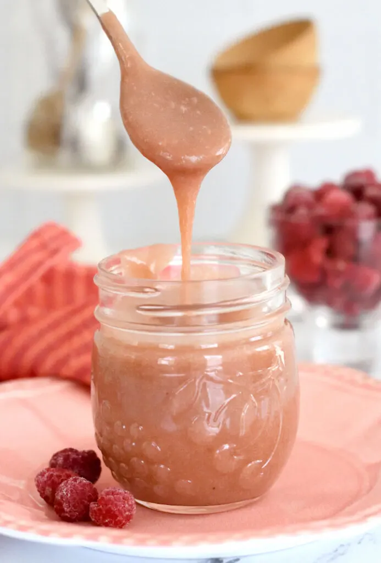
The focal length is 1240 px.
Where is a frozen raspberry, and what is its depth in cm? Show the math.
Location: (78, 463)
Edges: (53, 455), (101, 469)
Apparent size = √((101 − 53)² + (469 − 455)²) = 50 px
Real size ≈ 1.9 cm
Depth = focal length × real size / apparent size = 1240 × 1.9 / 50 = 47.1 cm
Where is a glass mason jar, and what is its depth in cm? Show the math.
Location: (195, 379)
Edges: (186, 512), (206, 246)
Apparent size = √((206 − 186)² + (512 − 246)²) = 267 px
Real size ≈ 9.8 cm
Depth = focal length × real size / apparent size = 1240 × 9.8 / 267 = 45.5 cm
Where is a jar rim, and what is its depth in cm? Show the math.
Location: (195, 293)
Edges: (100, 302), (286, 280)
Apparent size = √((286 − 100)² + (302 − 280)²) = 187 px
Real size ≈ 6.9 cm
Depth = focal length × real size / apparent size = 1240 × 6.9 / 187 = 45.8 cm
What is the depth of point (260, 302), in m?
0.460
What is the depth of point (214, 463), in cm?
45.2
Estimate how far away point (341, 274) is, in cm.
65.7
